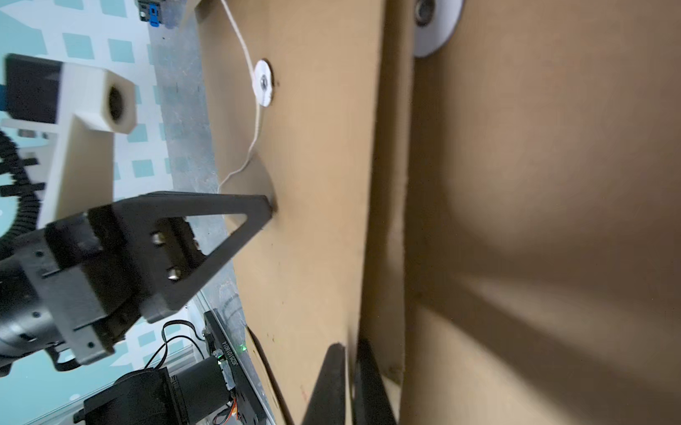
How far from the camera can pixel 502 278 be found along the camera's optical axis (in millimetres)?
77

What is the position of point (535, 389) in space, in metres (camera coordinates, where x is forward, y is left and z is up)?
(0.076, -0.054, -0.046)

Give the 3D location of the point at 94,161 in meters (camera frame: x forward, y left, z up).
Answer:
(0.164, 0.141, 0.027)

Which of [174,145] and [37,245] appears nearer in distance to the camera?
[37,245]

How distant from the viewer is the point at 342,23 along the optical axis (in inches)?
3.38

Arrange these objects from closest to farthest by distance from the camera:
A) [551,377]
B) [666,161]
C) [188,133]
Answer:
[666,161] < [551,377] < [188,133]

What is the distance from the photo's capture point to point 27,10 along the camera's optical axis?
385 millimetres

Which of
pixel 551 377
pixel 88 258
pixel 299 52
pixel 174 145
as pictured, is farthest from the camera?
pixel 174 145

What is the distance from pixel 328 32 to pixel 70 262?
15.3 centimetres

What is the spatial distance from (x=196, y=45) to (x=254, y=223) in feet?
0.67

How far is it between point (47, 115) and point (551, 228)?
22.2cm

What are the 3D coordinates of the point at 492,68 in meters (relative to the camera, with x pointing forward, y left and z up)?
(0.066, -0.037, 0.033)

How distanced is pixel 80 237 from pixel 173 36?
296mm

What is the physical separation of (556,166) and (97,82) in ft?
0.68

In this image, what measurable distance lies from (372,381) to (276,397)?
9.83 inches

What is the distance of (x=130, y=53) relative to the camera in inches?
18.37

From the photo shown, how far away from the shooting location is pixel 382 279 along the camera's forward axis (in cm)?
10.3

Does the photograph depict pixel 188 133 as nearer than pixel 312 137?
No

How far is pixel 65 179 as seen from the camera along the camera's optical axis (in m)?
0.15

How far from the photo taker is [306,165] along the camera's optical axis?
0.408ft

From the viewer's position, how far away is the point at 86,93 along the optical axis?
0.494 ft

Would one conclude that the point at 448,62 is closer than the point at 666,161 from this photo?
No

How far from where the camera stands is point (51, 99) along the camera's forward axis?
0.482ft
